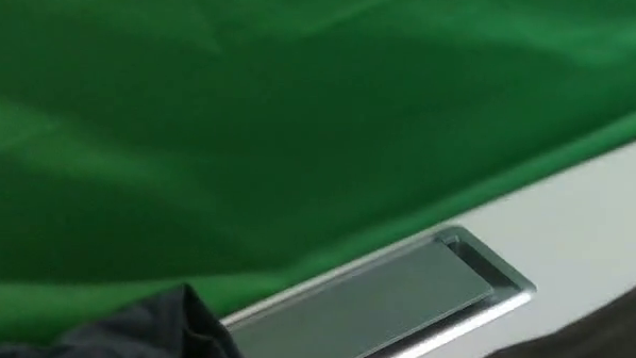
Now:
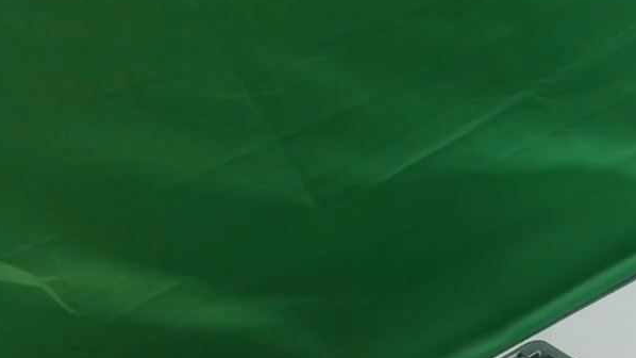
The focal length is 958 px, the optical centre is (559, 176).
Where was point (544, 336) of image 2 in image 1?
[463, 221]
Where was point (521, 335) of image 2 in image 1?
[439, 217]
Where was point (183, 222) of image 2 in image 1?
[68, 57]
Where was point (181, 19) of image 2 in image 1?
out of view
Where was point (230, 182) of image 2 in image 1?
[126, 18]
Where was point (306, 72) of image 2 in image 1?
out of view
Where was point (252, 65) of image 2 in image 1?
out of view
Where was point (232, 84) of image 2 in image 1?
out of view
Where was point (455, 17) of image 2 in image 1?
out of view
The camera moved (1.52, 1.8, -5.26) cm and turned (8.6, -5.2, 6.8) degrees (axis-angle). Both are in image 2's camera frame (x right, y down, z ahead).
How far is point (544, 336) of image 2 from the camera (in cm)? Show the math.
Same point in image 1: (463, 221)
Lens distortion: small
Without the rotation = (463, 221) rotated by (-8.6, 5.2, -6.8) degrees = (564, 373)
Shift in y = 373 - 336 = 37 px
Pixels from centre = 373 - 176 = 197 px
Depth = (focal length * move down - pixels from centre * move ahead) / shift = (958 * 1.8 - 197 * (-5.26)) / 37 = (1724.4 - (-1036.22)) / 37 = 2760.62 / 37 = 74.6 cm
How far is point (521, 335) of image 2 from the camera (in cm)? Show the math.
Same point in image 1: (439, 217)
Lens distortion: small
Without the rotation = (439, 217) rotated by (-8.6, 5.2, -6.8) degrees = (539, 371)
Shift in y = 371 - 335 = 36 px
Pixels from centre = 371 - 176 = 195 px
Depth = (focal length * move down - pixels from centre * move ahead) / shift = (958 * 1.8 - 195 * (-5.26)) / 36 = (1724.4 - (-1025.7)) / 36 = 2750.1 / 36 = 76.4 cm
